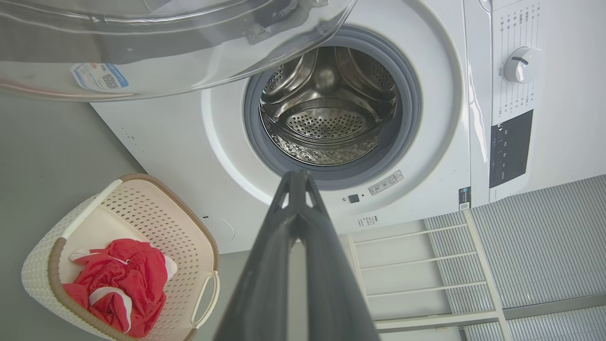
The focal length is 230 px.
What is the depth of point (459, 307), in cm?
157.1
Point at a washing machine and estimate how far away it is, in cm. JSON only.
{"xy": [350, 114], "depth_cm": 84.5}
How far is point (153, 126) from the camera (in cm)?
49.6
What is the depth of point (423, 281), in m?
1.701
